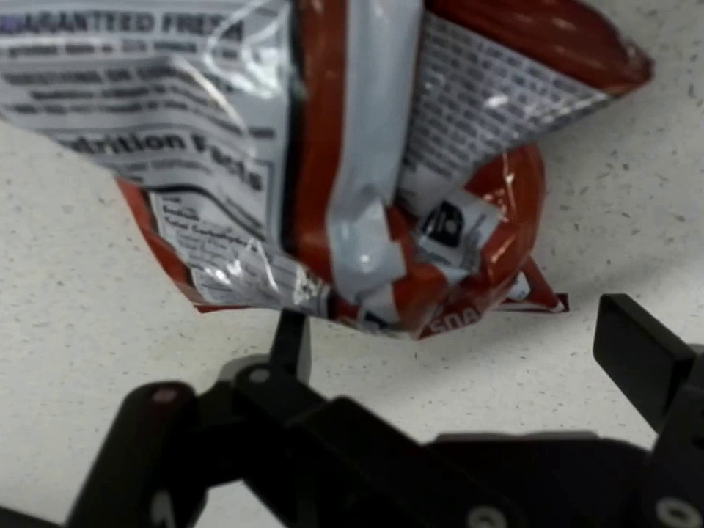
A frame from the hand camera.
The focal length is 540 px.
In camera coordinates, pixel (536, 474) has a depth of 0.086 meters.
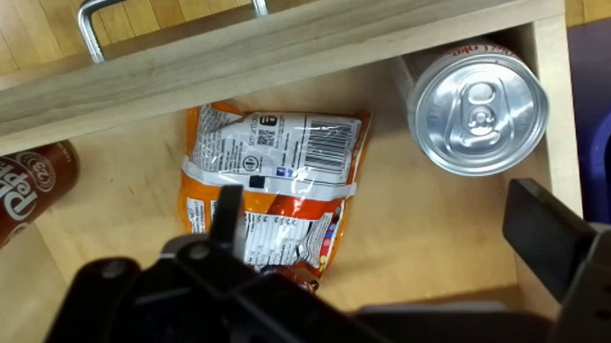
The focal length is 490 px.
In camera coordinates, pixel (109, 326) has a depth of 0.088 meters.
